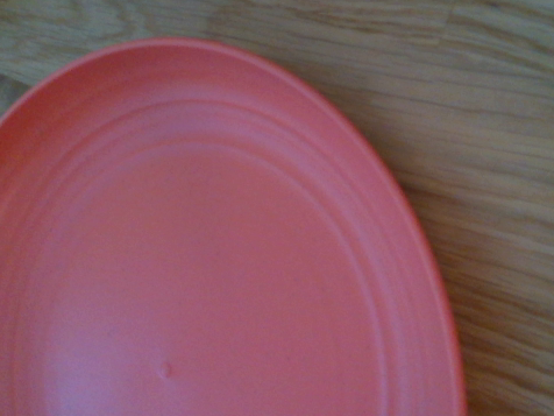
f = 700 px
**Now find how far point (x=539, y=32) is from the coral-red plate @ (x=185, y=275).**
Somewhere around 0.123 metres.

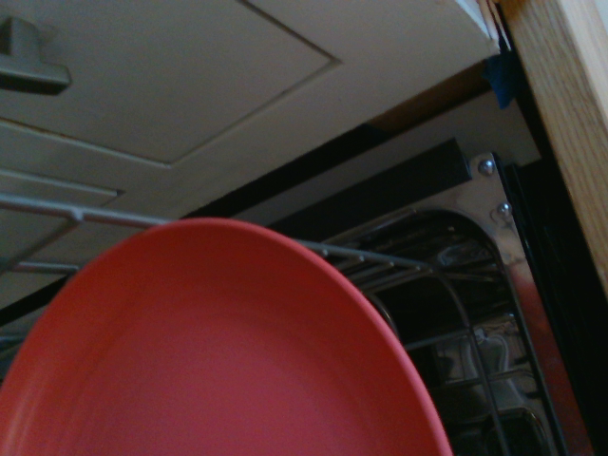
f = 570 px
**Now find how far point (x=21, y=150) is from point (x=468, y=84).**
Somewhere around 0.255 metres.

